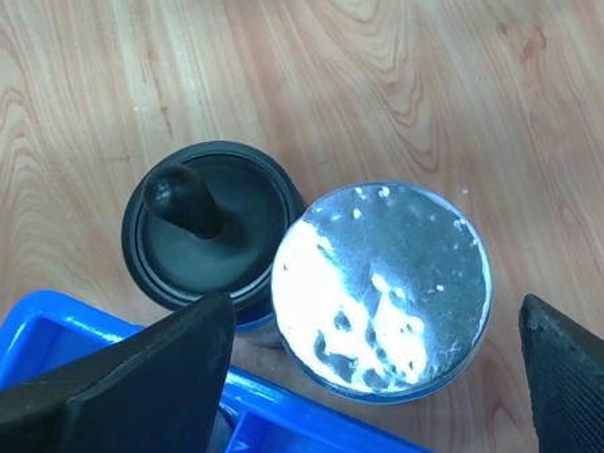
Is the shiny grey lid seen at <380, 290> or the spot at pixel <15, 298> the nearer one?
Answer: The shiny grey lid seen at <380, 290>.
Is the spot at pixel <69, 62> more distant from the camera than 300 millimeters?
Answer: Yep.
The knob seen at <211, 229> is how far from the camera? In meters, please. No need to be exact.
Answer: Approx. 0.19 meters.
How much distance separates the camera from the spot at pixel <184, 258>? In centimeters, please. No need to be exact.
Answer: Approx. 20 centimeters.
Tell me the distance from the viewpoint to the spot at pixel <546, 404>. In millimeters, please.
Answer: Approx. 113 millimeters.
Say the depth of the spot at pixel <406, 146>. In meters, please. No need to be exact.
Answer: Approx. 0.31 meters.
